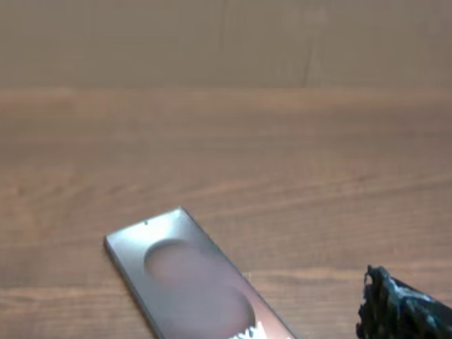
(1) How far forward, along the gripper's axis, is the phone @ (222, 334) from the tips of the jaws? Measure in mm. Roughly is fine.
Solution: 110 mm
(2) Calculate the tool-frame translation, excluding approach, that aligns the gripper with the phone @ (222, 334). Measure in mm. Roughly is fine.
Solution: right by 29 mm, then down by 150 mm
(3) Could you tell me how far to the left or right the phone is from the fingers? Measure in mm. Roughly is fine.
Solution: right by 29 mm
